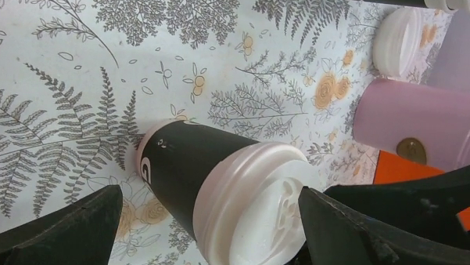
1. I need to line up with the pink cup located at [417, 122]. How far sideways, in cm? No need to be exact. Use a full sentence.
Laterally, the pink cup located at [417, 122] lies away from the gripper tips by 26 centimetres to the right.
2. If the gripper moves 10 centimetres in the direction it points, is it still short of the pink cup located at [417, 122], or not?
Yes
